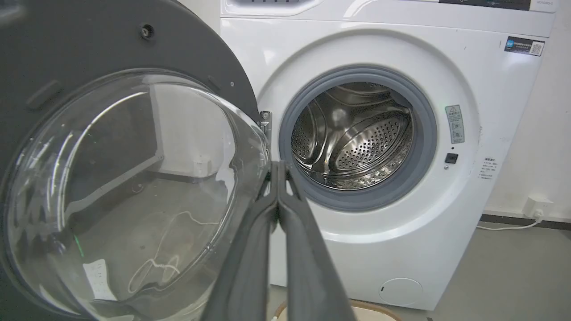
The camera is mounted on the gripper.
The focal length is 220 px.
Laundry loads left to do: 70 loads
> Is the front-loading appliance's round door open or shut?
Wide open
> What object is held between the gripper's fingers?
Nothing
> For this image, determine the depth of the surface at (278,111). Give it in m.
Around 0.488 m.
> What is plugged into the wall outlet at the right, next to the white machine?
Cable
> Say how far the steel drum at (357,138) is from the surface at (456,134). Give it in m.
Close to 0.415 m.
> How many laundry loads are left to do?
There are 70 loads left to do.
